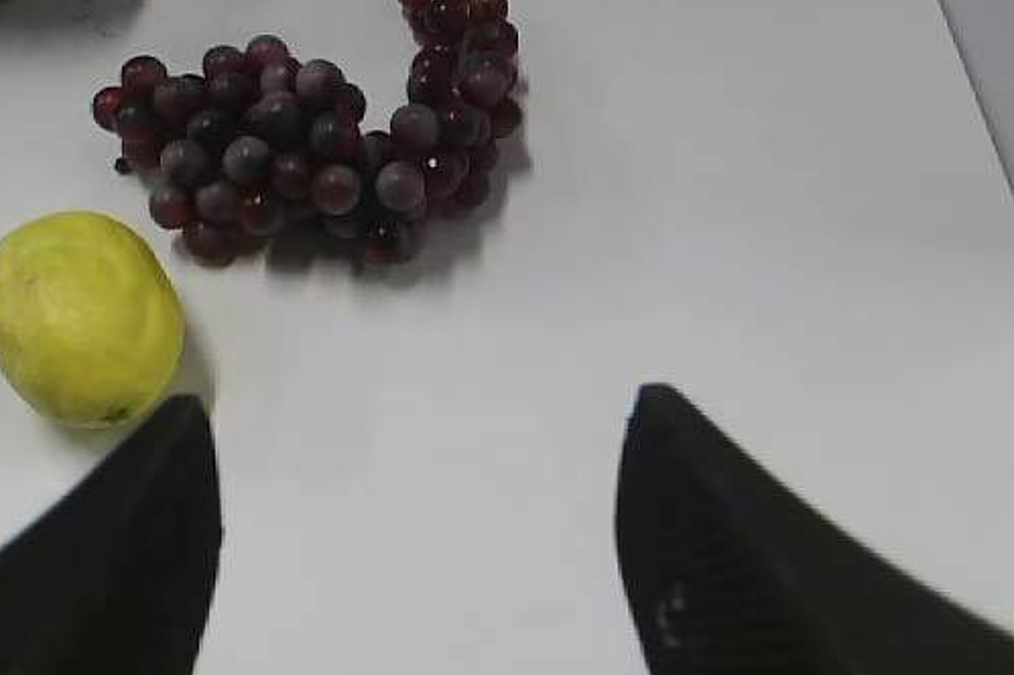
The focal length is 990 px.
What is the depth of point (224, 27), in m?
0.47
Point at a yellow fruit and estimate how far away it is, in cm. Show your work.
Position in the image: (82, 318)
Edge pixels: (2, 374), (165, 275)
Size in pixels = sqrt((165 - 2)**2 + (374 - 275)**2) = 191 px
Real size ~ 6.0 cm
Depth = focal length * real size / size in pixels = 990 * 6.0 / 191 = 31.1 cm
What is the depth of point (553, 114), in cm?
44.5
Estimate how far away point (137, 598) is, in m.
0.09
